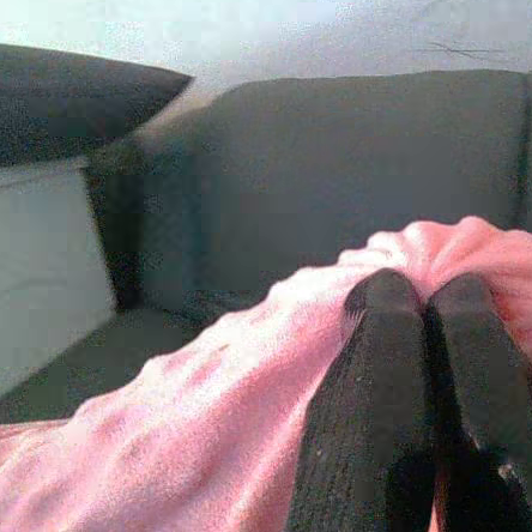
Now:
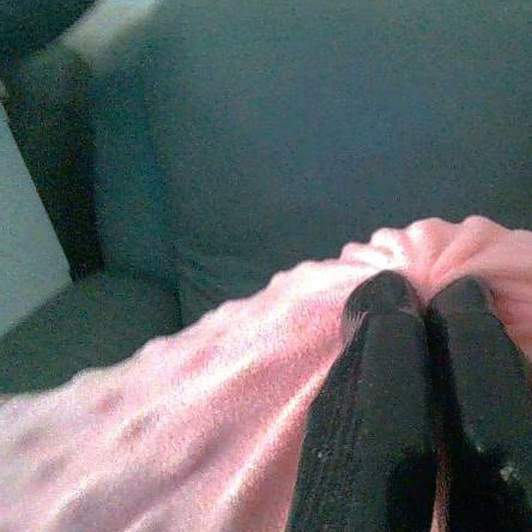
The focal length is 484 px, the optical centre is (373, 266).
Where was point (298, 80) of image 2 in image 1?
[308, 164]
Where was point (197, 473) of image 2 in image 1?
moved
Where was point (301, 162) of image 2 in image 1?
[307, 223]
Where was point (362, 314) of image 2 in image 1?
on the gripper
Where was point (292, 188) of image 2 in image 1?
[300, 242]
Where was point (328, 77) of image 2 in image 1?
[330, 162]
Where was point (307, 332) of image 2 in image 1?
moved
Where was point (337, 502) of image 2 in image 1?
on the gripper
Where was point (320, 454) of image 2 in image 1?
on the gripper
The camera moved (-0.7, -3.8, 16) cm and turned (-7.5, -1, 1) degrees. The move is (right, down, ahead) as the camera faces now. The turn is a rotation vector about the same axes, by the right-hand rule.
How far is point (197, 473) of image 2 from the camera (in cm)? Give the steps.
In image 1: it moved, so can't triangulate
Estimated depth ≈ 9.6 cm
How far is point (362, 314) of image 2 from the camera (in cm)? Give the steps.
In image 1: it moves with the camera, so can't triangulate
Estimated depth ≈ 8.6 cm
